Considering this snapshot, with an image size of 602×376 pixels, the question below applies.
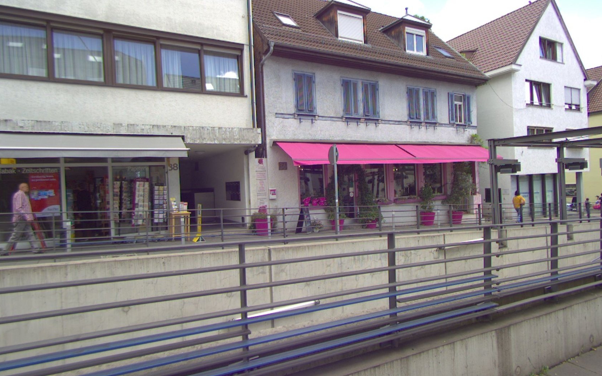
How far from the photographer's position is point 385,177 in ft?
52.7

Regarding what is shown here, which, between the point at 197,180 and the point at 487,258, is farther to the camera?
the point at 197,180

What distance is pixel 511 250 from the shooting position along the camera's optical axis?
8.26 m

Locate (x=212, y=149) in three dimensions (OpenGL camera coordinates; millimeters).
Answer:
(-3559, 1483, -13987)

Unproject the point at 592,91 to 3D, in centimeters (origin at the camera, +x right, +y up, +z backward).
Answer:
(2839, 905, -3540)

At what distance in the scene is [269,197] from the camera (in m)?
13.0

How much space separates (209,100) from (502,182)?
58.4 ft

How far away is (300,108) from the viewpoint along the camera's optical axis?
44.7ft

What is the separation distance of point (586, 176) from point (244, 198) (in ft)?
121

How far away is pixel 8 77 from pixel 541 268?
14361mm

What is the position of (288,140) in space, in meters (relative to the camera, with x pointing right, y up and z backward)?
(-0.49, 1.68, -13.13)

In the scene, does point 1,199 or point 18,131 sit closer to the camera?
point 18,131

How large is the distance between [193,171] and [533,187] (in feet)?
67.6

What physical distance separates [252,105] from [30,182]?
7.04 metres

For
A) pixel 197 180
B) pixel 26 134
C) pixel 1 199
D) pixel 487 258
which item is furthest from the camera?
pixel 197 180

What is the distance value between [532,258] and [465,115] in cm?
1195

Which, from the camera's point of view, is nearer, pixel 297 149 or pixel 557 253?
pixel 557 253

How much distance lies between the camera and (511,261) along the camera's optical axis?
820 cm

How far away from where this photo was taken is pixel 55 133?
343 inches

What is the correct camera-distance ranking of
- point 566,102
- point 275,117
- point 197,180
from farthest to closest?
point 566,102
point 197,180
point 275,117

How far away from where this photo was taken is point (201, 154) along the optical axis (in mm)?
16115

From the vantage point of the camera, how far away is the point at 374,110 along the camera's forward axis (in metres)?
15.6

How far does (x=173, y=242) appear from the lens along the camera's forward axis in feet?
34.1
